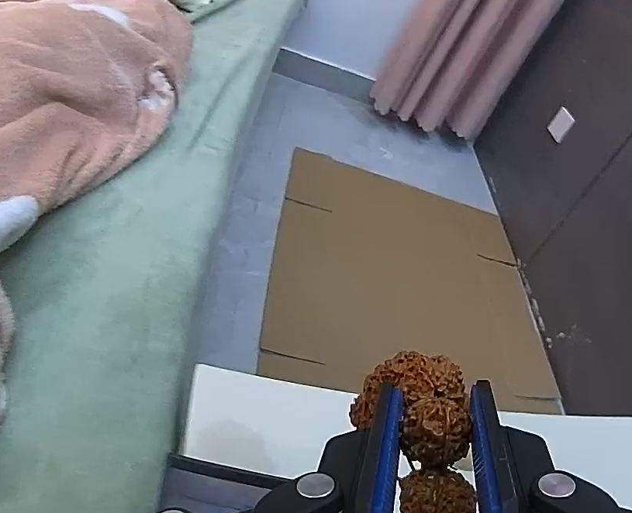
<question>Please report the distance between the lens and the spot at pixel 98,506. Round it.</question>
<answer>21 cm</answer>
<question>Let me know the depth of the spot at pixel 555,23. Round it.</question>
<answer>137 cm</answer>
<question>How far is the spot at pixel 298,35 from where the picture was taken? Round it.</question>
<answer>157 cm</answer>
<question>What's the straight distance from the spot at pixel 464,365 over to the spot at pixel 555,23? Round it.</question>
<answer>124 cm</answer>
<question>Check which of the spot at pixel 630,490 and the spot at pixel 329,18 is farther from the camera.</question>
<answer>the spot at pixel 329,18</answer>
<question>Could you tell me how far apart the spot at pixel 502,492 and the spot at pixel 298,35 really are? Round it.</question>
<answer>171 cm</answer>
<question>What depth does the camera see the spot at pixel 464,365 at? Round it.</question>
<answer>97 cm</answer>
